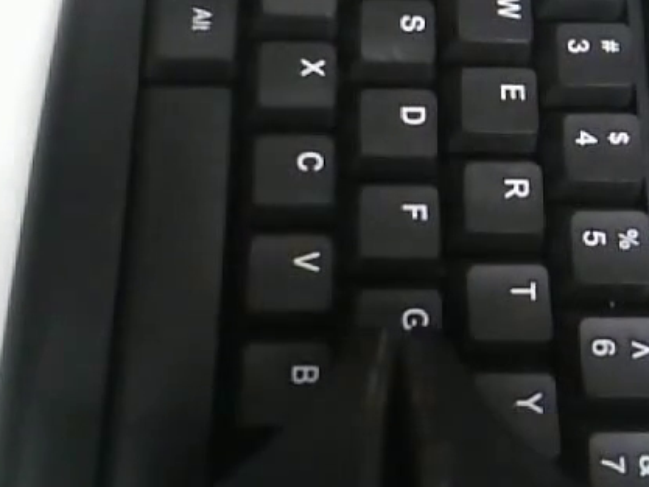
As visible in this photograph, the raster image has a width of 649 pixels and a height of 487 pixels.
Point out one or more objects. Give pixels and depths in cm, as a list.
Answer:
- keyboard (403,115): 14.0 cm

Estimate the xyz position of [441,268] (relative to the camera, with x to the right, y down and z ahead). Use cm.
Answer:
(2.1, 0.4, 13.4)

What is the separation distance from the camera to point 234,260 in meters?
0.137

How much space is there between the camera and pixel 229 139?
0.140 metres

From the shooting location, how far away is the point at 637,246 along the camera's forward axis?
0.435 feet

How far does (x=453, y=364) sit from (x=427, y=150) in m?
0.050

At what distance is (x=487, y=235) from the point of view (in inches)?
5.28

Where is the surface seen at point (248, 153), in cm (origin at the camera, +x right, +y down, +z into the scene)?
(-1.4, -1.6, 14.0)

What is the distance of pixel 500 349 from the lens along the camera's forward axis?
0.129m

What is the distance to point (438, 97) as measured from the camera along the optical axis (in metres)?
0.143

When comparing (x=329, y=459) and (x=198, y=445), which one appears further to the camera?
(x=198, y=445)

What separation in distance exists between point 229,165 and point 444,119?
0.133 feet

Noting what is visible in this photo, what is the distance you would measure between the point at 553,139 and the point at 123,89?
0.081 metres

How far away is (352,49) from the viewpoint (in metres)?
0.145

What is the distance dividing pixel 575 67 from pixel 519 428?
0.067 metres

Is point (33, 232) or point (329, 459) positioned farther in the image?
point (33, 232)

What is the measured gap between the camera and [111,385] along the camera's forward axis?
0.133m
